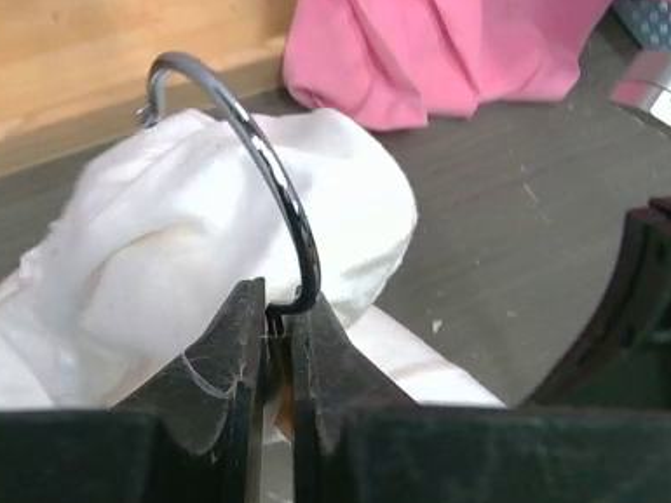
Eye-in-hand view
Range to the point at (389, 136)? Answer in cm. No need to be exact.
61
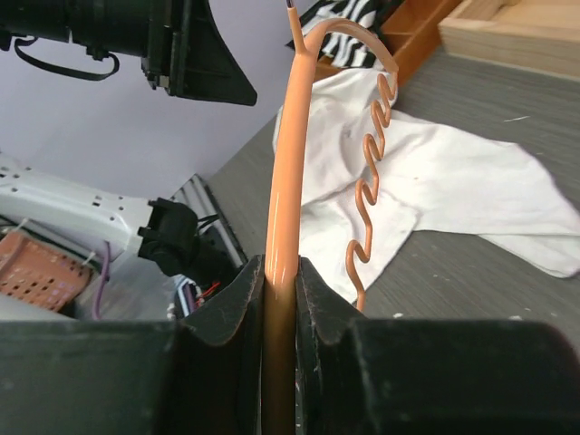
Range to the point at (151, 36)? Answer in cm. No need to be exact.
27
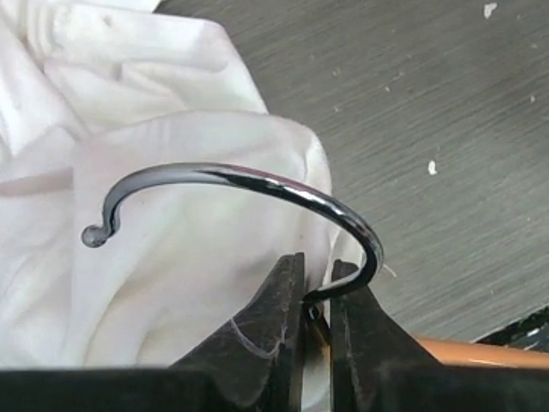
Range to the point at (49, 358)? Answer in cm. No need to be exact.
18
